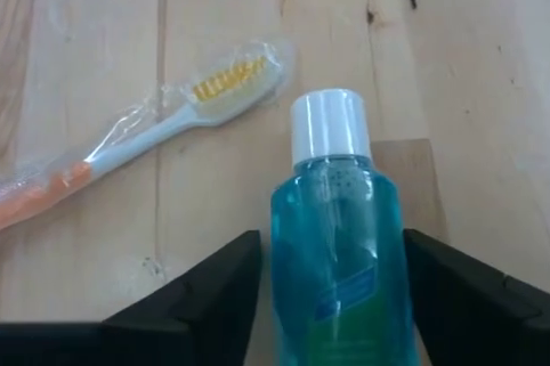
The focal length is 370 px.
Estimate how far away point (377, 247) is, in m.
0.088
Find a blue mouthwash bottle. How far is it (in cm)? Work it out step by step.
Pixel: (334, 254)
Edges: (271, 243), (402, 232)
Span in the image = √((402 - 271)² + (243 - 232)²) = 131 px
Actual span ≈ 3.3 cm
Distance = focal length · actual span / span in the image = 370 · 3.3 / 131 = 9.3 cm
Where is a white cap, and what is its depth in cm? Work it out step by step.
Pixel: (328, 124)
Edges: (291, 129), (366, 121)
Span in the image = √((366 - 291)² + (129 - 121)²) = 75 px
Actual span ≈ 2.1 cm
Distance = focal length · actual span / span in the image = 370 · 2.1 / 75 = 10.4 cm
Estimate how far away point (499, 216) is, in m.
0.118
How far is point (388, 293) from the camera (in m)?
0.087
